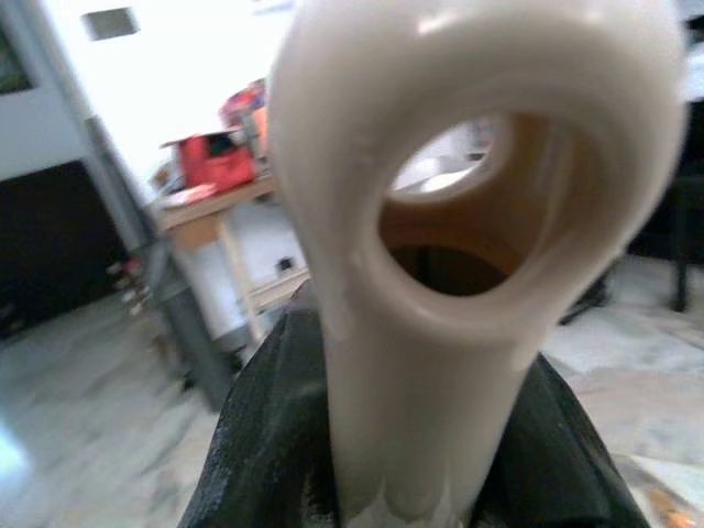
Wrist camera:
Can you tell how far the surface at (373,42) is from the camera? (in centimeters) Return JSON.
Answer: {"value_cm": 4.6}
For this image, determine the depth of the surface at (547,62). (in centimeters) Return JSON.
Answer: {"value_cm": 4.6}
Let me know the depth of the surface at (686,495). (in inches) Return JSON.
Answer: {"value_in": 32.9}
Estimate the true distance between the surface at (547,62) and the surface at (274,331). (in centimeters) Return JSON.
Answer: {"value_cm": 5.6}
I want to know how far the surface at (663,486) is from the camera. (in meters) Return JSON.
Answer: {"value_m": 0.855}
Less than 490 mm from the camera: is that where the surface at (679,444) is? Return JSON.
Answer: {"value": false}
